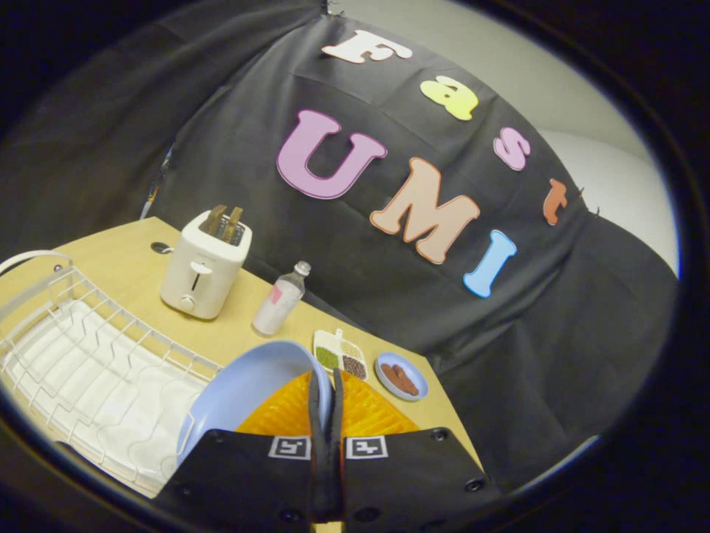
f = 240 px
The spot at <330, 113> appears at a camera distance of 64.5 centimeters.
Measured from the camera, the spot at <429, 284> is 85.5 centimeters away.
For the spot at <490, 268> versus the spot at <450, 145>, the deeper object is the spot at <490, 268>.
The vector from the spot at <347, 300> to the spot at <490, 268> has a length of 59.1 centimeters.
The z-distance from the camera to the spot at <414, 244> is 80.8 centimeters.
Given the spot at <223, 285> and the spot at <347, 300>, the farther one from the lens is the spot at <347, 300>.
